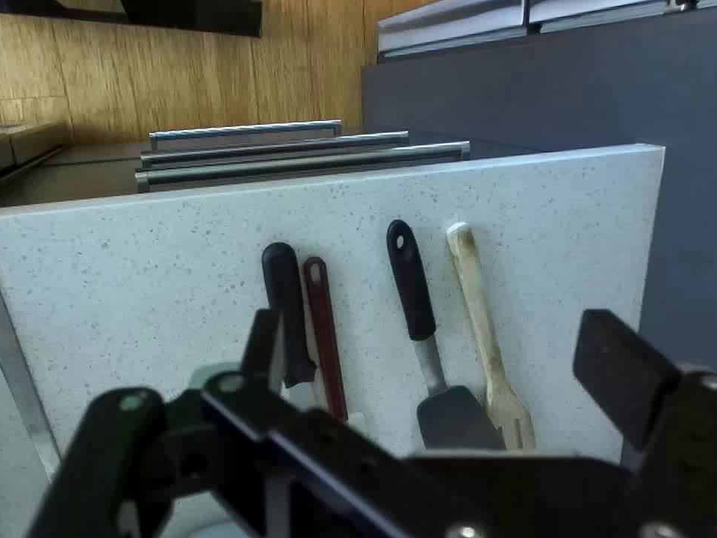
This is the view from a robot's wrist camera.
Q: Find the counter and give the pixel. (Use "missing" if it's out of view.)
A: (178, 239)
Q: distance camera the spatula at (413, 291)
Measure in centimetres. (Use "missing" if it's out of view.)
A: 48
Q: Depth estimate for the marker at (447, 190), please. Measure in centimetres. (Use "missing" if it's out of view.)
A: missing
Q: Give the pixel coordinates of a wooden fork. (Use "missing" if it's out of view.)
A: (476, 299)
